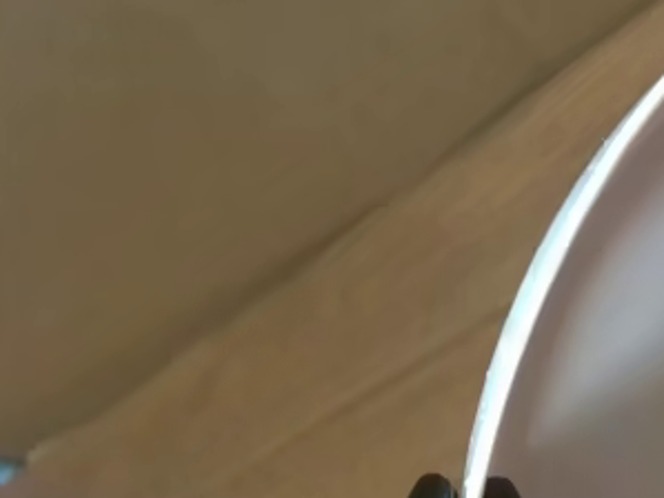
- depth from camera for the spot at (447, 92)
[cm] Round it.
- 52 cm or so.
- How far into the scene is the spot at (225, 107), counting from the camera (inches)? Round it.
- It's about 21 in away.
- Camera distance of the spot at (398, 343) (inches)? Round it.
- About 20 in from the camera.
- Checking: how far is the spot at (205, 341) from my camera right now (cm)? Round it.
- Somewhere near 70 cm.
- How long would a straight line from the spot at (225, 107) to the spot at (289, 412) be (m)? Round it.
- Just about 0.23 m.
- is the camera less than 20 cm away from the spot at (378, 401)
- No
